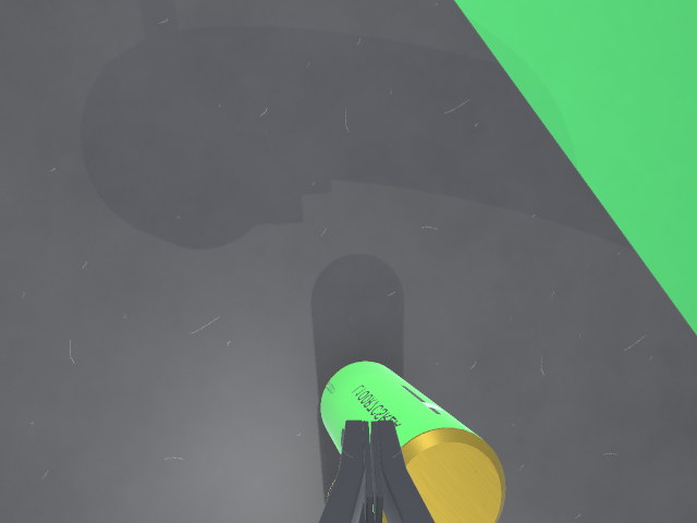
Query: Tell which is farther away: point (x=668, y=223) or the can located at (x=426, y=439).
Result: point (x=668, y=223)
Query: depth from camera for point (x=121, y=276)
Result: ~31.2 cm
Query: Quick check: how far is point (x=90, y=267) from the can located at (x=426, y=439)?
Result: ~20.6 cm
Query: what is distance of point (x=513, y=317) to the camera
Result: ~36.6 cm
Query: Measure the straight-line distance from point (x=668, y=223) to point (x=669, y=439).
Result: ~101.1 cm
